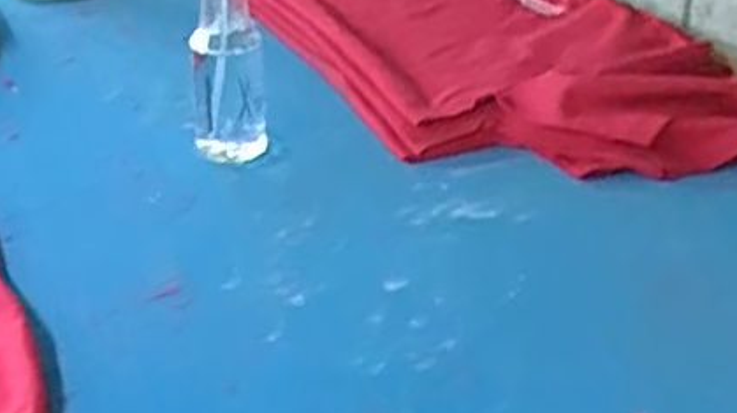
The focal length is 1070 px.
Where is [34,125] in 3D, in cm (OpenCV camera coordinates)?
(-34.8, -8.5, 108.7)

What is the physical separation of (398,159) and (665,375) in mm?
351

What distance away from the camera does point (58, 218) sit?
2.994 feet

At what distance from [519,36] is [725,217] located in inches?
15.90

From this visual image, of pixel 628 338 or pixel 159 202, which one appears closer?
pixel 628 338

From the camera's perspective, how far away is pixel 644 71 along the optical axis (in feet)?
3.425

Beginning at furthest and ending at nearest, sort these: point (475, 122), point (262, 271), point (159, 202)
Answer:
1. point (475, 122)
2. point (159, 202)
3. point (262, 271)

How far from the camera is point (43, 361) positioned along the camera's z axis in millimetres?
710

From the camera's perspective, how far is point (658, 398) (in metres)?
0.714

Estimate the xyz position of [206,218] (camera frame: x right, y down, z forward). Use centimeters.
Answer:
(-13.9, 1.1, 91.3)

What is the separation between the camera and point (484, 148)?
1.013 m

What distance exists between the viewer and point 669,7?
151.2cm

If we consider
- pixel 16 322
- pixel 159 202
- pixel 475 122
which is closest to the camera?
pixel 16 322

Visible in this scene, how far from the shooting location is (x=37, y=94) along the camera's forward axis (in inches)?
44.55

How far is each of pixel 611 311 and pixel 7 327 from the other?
0.432 metres

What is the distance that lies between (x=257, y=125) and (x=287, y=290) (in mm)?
256

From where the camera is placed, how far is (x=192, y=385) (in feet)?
2.317

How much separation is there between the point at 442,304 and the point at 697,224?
0.243 meters

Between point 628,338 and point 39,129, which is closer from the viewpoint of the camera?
point 628,338

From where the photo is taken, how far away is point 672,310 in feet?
2.604

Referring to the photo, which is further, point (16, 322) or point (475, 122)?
point (475, 122)

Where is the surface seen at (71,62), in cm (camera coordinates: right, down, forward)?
(-33.0, -16.1, 116.5)

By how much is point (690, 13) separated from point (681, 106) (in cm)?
52.7
